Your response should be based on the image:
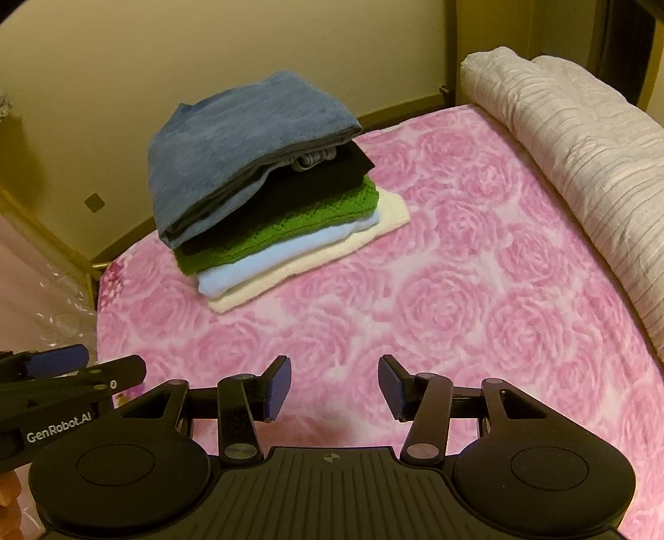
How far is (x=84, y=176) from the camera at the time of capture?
3.277 ft

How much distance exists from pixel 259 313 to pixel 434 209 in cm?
32.1

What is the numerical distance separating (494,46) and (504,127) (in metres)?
1.134

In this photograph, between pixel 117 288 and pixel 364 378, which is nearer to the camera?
pixel 364 378

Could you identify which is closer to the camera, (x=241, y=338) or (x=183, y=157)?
(x=183, y=157)

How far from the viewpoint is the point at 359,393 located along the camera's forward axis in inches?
14.56

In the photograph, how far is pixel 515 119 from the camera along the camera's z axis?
46.1 centimetres

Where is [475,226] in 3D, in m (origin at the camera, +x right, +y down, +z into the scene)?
(0.235, -0.097, 0.453)

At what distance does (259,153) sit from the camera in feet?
0.905

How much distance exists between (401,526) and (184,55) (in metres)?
1.349

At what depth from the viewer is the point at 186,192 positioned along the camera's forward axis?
0.280 m

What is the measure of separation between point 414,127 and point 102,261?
5.411 feet

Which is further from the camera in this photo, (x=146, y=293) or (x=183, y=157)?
(x=146, y=293)

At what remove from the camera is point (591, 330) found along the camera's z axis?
331 millimetres

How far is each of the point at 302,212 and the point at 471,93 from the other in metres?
0.553

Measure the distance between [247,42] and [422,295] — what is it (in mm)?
1180

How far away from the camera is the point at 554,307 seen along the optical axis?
36.7cm

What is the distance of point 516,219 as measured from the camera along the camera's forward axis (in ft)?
1.458

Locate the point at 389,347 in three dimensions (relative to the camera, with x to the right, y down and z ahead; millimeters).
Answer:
(77, 78, 392)

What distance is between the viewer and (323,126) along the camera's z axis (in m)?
0.294

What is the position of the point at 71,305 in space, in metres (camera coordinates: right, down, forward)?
(-0.995, 0.071, 0.891)
